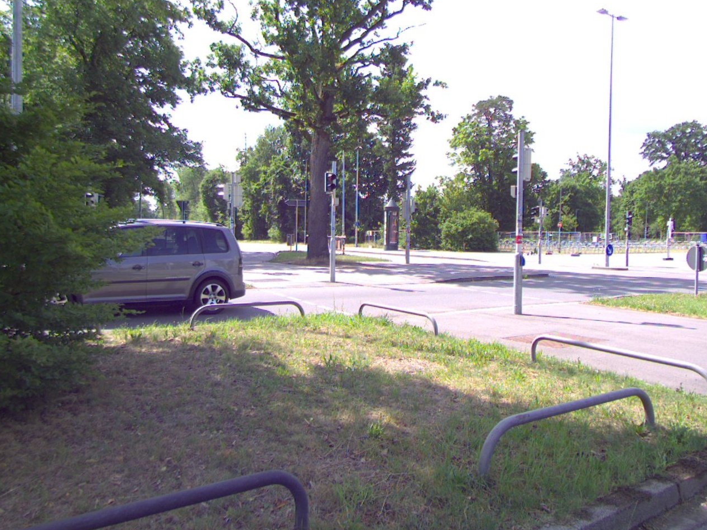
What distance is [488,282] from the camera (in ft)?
54.7

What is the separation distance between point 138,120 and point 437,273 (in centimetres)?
2315

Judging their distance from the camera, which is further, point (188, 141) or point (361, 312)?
point (188, 141)

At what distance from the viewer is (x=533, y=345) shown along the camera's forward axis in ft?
23.3

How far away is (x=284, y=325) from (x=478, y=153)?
73919mm

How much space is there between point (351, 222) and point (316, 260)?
5286 cm

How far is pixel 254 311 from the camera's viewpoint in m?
10.2

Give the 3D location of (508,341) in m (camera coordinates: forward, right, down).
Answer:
(7.61, 2.09, 0.98)

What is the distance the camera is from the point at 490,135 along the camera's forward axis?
259 ft

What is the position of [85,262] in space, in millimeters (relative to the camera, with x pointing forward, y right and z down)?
(4272, -2146, -17)

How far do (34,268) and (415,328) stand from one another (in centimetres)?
545

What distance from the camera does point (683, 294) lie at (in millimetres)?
12973

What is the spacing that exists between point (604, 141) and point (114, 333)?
2732 centimetres

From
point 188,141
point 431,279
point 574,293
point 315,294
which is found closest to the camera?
point 315,294

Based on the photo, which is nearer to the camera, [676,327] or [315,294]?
[676,327]

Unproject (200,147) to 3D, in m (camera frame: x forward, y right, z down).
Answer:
(34.93, -10.00, -7.32)

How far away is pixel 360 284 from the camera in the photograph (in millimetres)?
15148

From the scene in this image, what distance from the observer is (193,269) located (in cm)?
978

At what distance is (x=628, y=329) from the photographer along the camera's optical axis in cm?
868

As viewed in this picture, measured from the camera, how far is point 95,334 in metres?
6.58

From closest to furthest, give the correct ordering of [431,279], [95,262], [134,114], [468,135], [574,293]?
[95,262]
[574,293]
[431,279]
[134,114]
[468,135]

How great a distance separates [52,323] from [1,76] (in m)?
1.84

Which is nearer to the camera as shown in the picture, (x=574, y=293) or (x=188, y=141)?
(x=574, y=293)
